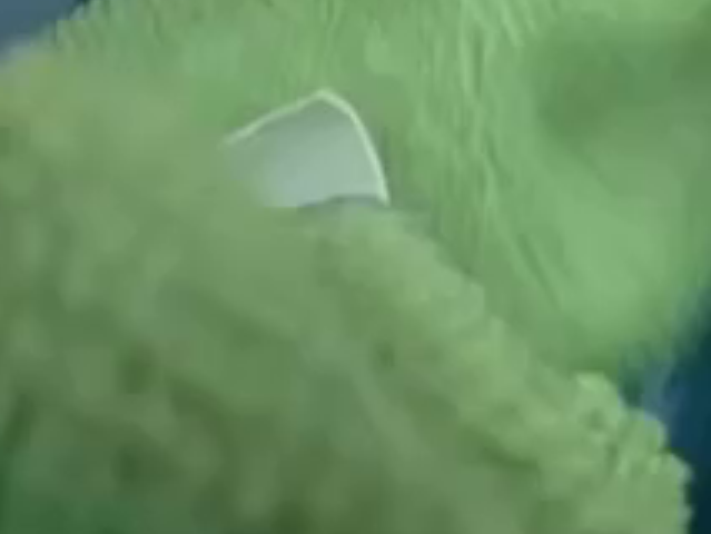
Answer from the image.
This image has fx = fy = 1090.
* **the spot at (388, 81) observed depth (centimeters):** 10
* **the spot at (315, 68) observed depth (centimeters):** 10
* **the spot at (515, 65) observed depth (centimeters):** 10
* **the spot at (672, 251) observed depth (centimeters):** 13
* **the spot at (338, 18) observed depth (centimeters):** 10
